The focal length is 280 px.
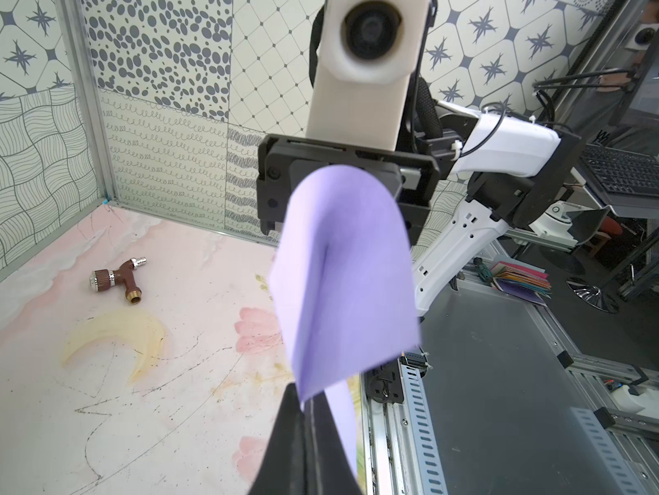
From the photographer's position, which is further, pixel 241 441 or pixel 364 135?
pixel 241 441

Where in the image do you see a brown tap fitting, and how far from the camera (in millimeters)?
[118,278], 523 millimeters

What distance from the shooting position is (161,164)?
27.94 inches

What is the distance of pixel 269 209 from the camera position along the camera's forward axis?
169 mm

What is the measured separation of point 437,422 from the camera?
0.533 m

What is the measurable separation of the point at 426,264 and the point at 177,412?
18.15 inches

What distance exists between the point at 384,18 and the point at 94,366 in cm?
57.6

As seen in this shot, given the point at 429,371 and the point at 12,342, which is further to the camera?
the point at 429,371

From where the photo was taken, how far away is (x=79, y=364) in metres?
0.415

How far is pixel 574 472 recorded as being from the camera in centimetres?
54.3

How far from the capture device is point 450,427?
21.00 inches

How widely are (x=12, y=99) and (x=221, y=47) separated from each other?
40.0 cm

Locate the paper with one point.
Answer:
(345,274)

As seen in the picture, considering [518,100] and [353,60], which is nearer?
[353,60]

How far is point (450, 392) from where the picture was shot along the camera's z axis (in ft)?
1.929

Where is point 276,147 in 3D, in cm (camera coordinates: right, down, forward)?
(-2.9, -5.0, 14.6)

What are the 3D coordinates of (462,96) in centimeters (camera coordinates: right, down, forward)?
(28.1, -30.2, 61.8)

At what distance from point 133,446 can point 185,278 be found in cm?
30.6

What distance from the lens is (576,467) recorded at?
0.551 meters
